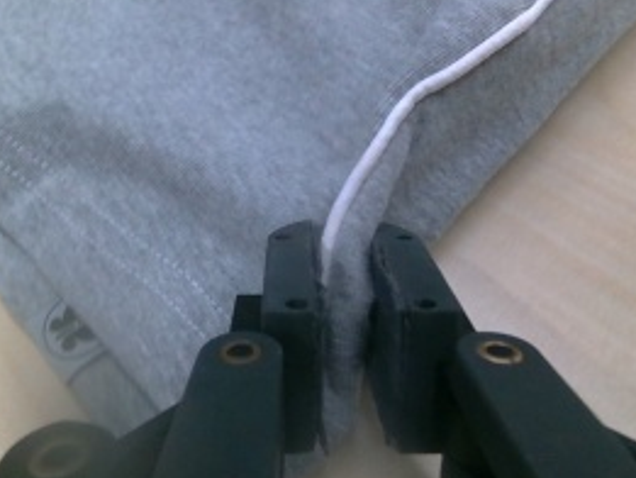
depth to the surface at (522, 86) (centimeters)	11.8
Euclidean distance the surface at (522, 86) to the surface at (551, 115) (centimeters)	1.0
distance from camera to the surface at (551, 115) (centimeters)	12.1
